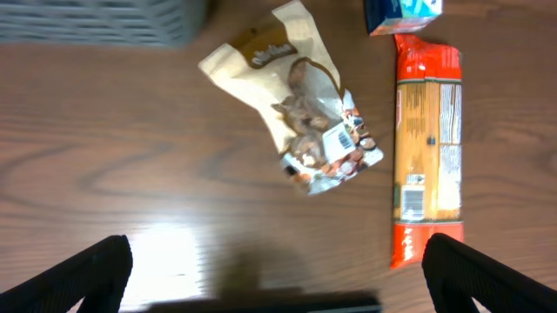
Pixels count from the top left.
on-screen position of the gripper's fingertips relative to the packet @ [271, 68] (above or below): below
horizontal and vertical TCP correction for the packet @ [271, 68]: 0.6 centimetres left / 2.9 centimetres up
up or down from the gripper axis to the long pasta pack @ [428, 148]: down
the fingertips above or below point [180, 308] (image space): above
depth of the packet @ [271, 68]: 31.4 centimetres
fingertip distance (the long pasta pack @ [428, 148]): 32.7 centimetres
